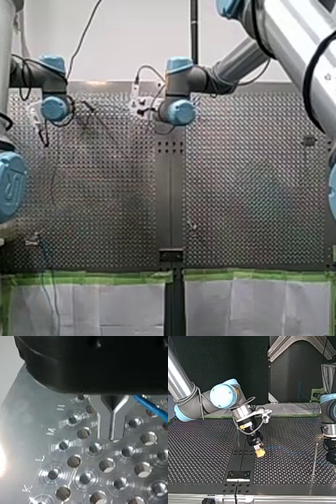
Operator: How far back from the lens is the point at (19,484)?
Robot: 17.9 cm
Operator: From the camera, how far is the point at (78,454)?
Robot: 18.0 cm
Operator: Give the 3D distance separating the point at (60,472) and the point at (62,496).
Robot: 1.5 cm
Operator: Estimate the distance from the camera to the point at (60,472).
Robot: 17.6 cm
Operator: From this vantage point, how far off is the point at (109,493)?
Robot: 16.0 cm
Operator: Check whether the distance from the camera to the point at (51,446) exceeds 10 cm.
Robot: Yes
Operator: please estimate depth for the point at (50,477)
Robot: 17.6 cm
Operator: The point at (62,496) is how far from the camera?
Robot: 16.6 cm
